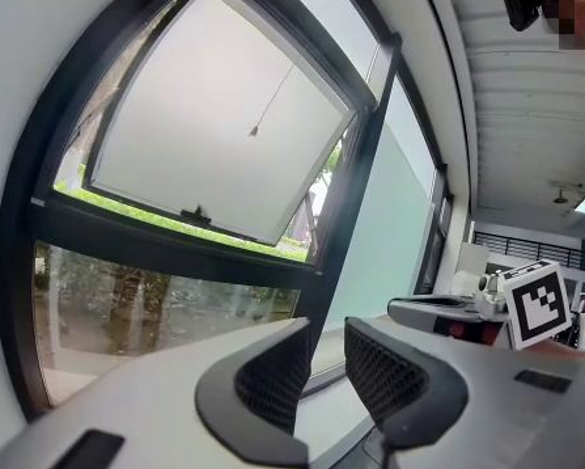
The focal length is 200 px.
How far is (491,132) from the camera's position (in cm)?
130.2

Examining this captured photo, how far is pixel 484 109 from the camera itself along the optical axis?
3.666 ft

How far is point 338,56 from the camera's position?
0.56 metres

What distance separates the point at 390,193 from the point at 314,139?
27.11 inches

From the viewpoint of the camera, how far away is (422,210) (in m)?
1.71

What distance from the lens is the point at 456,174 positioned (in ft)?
6.58

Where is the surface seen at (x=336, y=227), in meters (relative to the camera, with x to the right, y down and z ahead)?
(0.173, -0.028, 0.754)

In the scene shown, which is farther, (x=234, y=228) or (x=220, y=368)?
(x=234, y=228)

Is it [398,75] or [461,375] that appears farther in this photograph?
[398,75]

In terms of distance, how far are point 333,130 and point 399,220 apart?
0.93m

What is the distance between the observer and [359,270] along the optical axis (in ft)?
3.69

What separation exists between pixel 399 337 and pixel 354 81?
90.6 centimetres

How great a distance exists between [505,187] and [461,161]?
4.207ft

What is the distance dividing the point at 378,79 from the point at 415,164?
1027 mm

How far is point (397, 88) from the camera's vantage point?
42.10 inches

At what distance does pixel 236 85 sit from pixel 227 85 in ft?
0.11

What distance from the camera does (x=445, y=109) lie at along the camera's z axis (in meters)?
1.19

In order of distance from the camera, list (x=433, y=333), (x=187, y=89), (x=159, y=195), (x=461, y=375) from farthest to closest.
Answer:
1. (x=159, y=195)
2. (x=187, y=89)
3. (x=433, y=333)
4. (x=461, y=375)

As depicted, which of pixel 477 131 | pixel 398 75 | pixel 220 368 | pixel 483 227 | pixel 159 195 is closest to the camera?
pixel 220 368

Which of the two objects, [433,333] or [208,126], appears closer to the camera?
[433,333]

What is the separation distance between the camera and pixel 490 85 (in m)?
0.89

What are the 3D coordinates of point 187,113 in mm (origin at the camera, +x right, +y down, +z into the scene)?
(-359, -391, 567)

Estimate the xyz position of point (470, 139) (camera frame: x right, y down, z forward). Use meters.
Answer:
(1.820, -0.996, 1.417)
